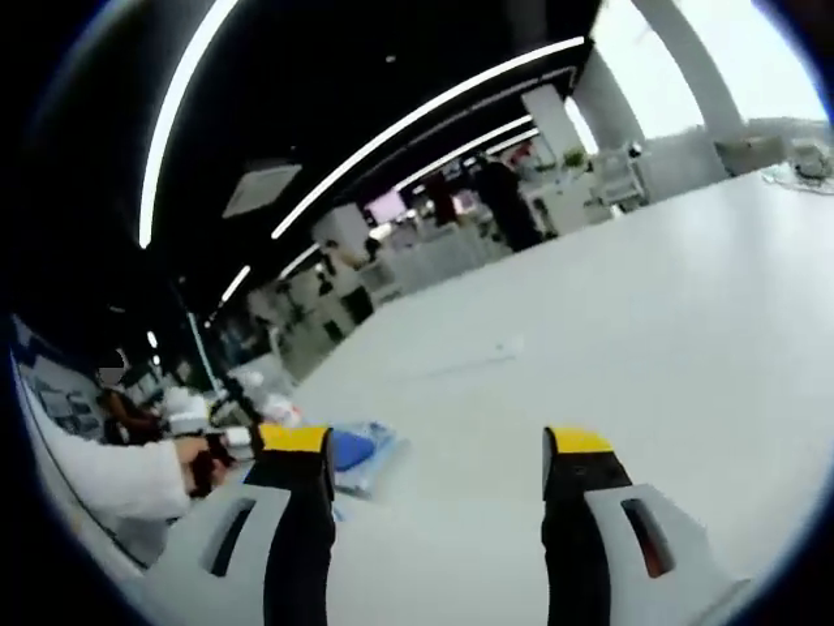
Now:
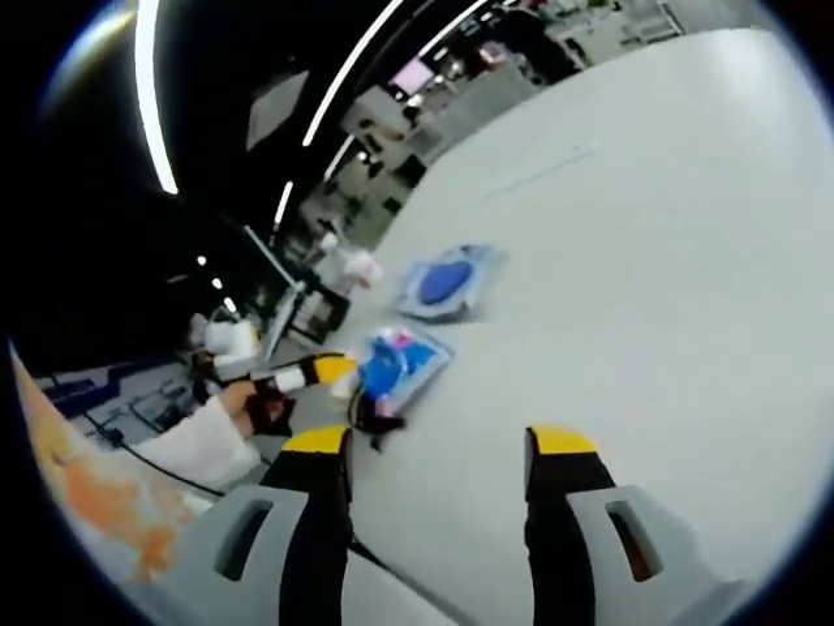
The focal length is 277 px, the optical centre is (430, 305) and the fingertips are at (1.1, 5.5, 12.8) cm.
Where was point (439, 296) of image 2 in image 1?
[343, 466]
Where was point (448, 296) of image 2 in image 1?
[350, 469]
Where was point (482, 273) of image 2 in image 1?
[383, 459]
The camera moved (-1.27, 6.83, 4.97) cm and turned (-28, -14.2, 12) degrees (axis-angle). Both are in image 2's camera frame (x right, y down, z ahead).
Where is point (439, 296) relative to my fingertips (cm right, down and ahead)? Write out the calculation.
Match in image 1: (343, 466)
Lens distortion: too large to triangulate
Depth: about 37.3 cm
Right of the camera = (x - centre x) * depth / focal length = (439 - 430) * 37.3 / 277 = 1.2 cm
Down from the camera = (y - centre y) * depth / focal length = (296 - 305) * 37.3 / 277 = -1.2 cm
Offset = (right, down, depth) - fingertips = (1.2, -1.2, 37.3) - (1.1, 5.5, 12.8) = (0.1, -6.7, 24.5) cm
Is that point where the fingertips would close? no
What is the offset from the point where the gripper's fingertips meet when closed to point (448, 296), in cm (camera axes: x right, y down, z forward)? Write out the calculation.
Match in image 1: (350, 469)
Lens distortion: too large to triangulate
Depth: about 36.5 cm
Right of the camera = (x - centre x) * depth / focal length = (448 - 430) * 36.5 / 277 = 2.4 cm
Down from the camera = (y - centre y) * depth / focal length = (296 - 305) * 36.5 / 277 = -1.2 cm
Offset = (right, down, depth) - fingertips = (2.4, -1.2, 36.5) - (1.1, 5.5, 12.8) = (1.3, -6.7, 23.7) cm
Is that point where the fingertips would close? no
